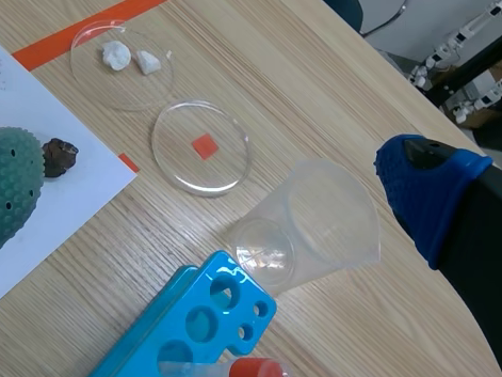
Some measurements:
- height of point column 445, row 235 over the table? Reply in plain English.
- It's 9.4 inches up.
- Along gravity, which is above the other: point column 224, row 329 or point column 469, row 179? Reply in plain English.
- Point column 469, row 179 is higher.
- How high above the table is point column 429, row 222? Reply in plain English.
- It's 9.3 inches up.
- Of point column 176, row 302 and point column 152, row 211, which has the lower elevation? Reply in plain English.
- Point column 152, row 211 is lower.
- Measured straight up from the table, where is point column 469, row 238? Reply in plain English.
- Its height is 9.6 inches.
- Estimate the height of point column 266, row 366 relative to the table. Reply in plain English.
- It's 6.1 inches up.
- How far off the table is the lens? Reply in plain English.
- It's 11.6 inches up.
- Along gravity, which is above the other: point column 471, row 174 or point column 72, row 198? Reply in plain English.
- It's point column 471, row 174.
